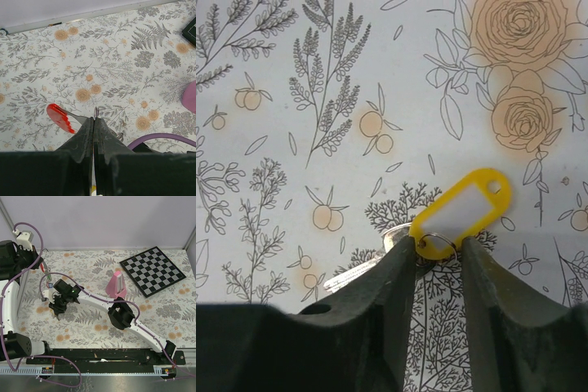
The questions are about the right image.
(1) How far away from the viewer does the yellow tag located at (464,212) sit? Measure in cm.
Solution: Somewhere near 15.0 cm.
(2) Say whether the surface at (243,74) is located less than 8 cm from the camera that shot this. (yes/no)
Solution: no
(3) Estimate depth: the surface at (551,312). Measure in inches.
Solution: I'd estimate 2.6 in.
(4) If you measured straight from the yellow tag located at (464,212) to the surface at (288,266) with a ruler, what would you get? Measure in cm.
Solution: The distance is about 8.6 cm.
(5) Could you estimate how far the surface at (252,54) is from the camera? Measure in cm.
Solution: The depth is 17.9 cm.
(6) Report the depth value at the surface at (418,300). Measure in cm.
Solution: The depth is 15.6 cm.
